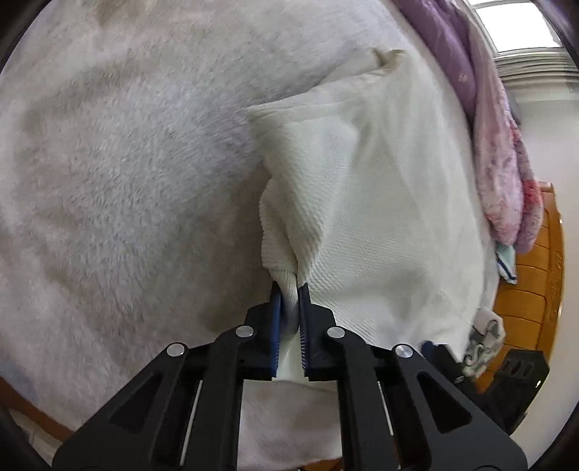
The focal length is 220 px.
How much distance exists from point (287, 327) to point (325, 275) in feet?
0.14

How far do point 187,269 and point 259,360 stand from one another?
0.07 meters

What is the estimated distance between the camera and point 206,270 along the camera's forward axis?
113mm

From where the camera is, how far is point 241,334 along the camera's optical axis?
0.238 ft

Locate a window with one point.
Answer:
[521, 25]

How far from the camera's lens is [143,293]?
0.10 m

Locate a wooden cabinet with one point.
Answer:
(535, 290)

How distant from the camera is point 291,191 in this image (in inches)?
4.16

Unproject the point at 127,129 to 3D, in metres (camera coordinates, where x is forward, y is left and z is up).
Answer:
(0.098, 0.097, 0.063)

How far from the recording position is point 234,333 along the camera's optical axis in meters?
0.07

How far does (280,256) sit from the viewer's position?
105mm

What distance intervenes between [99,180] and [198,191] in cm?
6.4

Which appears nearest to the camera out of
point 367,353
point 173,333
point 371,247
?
point 367,353

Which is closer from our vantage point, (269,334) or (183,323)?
(269,334)

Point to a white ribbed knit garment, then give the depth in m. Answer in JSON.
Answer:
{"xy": [372, 202], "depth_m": 0.147}

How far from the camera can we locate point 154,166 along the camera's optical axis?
106 millimetres

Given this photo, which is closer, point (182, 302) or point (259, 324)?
point (259, 324)

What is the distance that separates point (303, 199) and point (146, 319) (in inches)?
4.19

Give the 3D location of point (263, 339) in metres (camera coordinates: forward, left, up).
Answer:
(0.073, 0.008, -0.038)

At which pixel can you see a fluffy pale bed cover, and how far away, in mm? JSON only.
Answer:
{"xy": [119, 174], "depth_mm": 97}

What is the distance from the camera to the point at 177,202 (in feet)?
0.36
